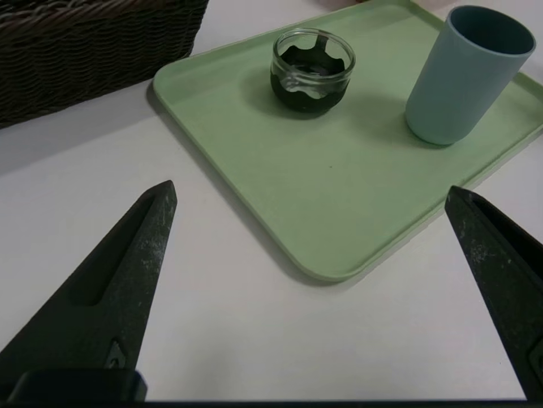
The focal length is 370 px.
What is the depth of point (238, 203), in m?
0.29
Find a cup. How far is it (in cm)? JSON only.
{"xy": [475, 80], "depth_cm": 28.3}
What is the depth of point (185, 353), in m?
0.22
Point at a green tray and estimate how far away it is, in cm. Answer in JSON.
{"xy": [337, 177], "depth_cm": 31.5}
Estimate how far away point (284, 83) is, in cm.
32.6
